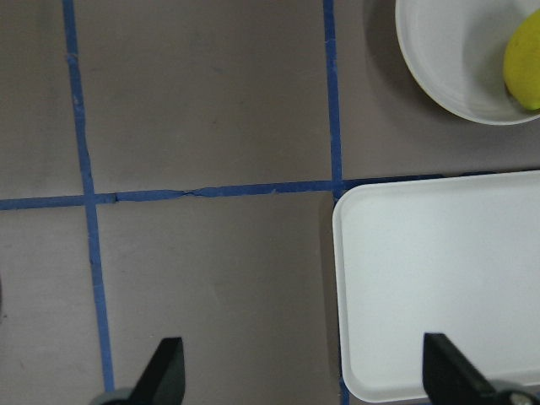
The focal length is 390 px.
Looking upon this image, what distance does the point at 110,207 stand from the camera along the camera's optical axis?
0.38 m

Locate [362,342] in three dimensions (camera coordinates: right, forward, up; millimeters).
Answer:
(93, 401, -144)

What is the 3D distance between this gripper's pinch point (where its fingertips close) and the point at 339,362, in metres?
0.27

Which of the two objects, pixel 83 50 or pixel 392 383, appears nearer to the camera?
pixel 83 50

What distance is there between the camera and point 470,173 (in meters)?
0.39

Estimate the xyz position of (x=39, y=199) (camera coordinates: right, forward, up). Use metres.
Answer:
(-0.221, 0.372, 0.003)

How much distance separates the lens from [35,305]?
0.38m

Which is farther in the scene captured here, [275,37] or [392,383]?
[392,383]

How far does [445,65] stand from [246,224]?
243 millimetres

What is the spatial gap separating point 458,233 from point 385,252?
0.08 meters

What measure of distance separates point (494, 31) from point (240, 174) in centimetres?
27.8

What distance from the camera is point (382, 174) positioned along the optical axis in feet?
1.27

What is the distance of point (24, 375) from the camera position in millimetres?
390

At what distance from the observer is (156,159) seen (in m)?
0.37

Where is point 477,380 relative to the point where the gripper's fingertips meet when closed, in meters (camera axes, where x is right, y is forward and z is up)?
(0.047, -0.049, 0.007)

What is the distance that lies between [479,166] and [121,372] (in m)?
0.41

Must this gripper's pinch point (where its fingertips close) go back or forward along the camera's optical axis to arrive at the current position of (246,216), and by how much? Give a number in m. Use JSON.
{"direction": "forward", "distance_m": 0.224}

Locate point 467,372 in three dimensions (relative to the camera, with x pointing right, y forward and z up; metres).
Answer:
(0.058, 0.116, -0.050)

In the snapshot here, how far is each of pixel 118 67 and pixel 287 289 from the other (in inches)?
10.48

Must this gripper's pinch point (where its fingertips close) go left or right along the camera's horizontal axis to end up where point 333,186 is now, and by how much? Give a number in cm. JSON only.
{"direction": "right", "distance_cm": 4.9}

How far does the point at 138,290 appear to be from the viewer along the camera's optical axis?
0.39 metres

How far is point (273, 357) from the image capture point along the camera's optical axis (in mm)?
400

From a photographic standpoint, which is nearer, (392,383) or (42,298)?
(42,298)

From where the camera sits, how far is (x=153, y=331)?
1.284 ft

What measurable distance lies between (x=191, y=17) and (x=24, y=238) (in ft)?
0.86
